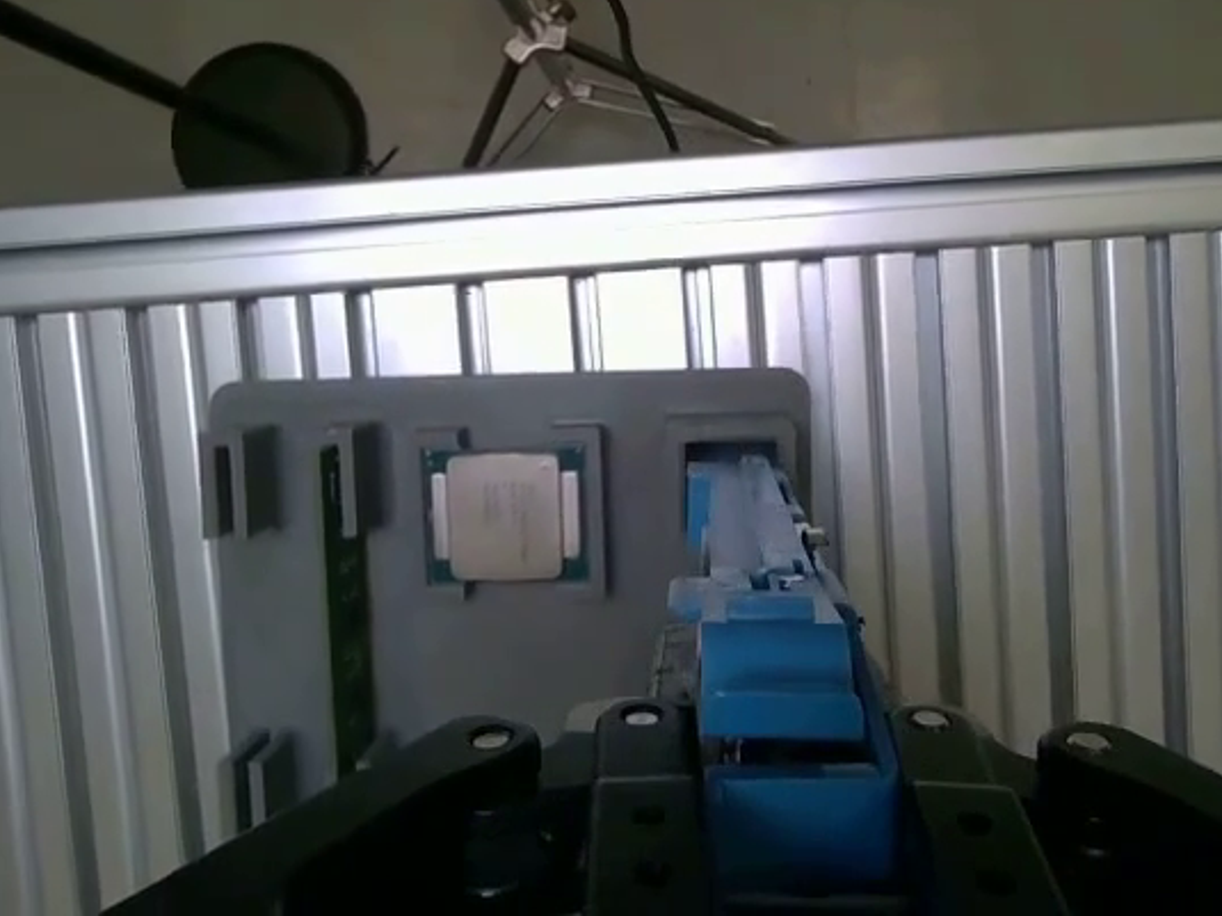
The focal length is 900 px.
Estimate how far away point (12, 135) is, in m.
1.132
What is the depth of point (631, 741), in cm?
9.8
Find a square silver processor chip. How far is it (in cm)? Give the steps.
Position in the image: (503, 526)
Edge pixels: (435, 518), (563, 514)
Size in pixels = √((563 - 435)² + (518 - 514)²) = 128 px
Physical size ≈ 4.3 cm
Distance = focal length · physical size / size in pixels = 900 · 4.3 / 128 = 30.2 cm
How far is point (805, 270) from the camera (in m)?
0.311
